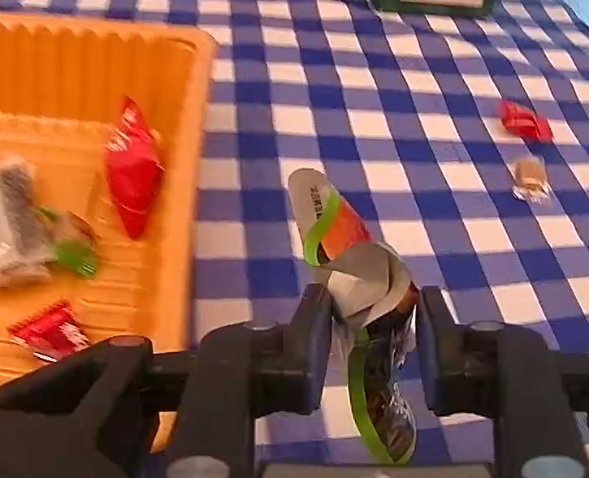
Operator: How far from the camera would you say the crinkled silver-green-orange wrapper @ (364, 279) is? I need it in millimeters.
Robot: Approx. 143 mm
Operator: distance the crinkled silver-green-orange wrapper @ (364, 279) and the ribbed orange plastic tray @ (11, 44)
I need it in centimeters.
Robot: Approx. 31.8 cm
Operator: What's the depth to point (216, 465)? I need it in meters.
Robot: Approx. 0.067 m
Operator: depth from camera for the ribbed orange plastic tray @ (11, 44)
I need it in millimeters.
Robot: Approx. 351 mm
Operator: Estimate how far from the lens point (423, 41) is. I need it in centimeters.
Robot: Approx. 51.4 cm
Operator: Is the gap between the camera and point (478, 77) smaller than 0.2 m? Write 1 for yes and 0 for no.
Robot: 0
